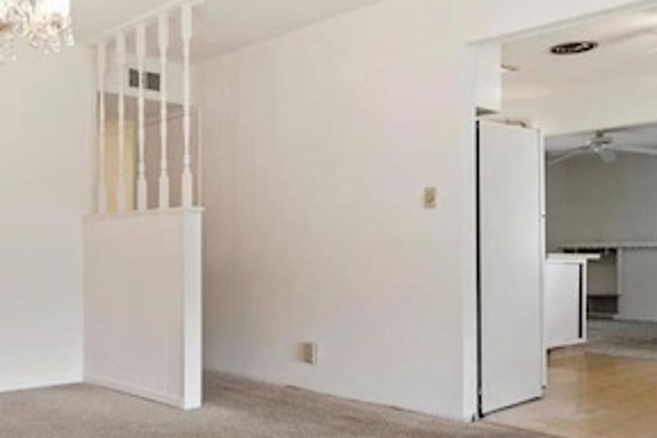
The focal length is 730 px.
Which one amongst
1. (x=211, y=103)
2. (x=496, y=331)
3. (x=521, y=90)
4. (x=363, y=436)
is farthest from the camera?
(x=521, y=90)

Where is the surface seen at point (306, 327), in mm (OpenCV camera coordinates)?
(-162, 727, 4929)

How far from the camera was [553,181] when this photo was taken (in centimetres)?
1123

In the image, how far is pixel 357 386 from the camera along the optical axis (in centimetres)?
460

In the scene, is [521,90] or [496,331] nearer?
[496,331]

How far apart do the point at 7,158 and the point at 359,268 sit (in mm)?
2413

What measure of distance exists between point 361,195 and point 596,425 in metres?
1.79

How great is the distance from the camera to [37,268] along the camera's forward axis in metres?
4.77

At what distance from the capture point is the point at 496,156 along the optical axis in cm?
447

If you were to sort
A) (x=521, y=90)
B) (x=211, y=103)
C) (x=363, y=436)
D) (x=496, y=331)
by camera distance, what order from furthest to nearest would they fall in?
(x=521, y=90)
(x=211, y=103)
(x=496, y=331)
(x=363, y=436)

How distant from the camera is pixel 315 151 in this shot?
490 centimetres

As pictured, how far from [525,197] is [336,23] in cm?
160

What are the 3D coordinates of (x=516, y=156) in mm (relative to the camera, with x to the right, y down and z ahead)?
(1097, -371, 4683)

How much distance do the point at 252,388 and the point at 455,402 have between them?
4.48 ft

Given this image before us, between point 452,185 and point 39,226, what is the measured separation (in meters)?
2.71

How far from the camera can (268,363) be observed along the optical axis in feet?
17.0

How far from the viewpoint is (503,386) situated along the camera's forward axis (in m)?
4.46

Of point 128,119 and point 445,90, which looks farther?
point 128,119

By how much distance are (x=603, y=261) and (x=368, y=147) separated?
6.91 m

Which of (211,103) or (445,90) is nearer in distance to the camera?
(445,90)

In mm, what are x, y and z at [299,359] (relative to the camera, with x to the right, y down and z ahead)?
(-208, 949, 4962)

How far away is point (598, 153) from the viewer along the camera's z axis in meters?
9.86

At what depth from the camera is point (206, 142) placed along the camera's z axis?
18.8ft
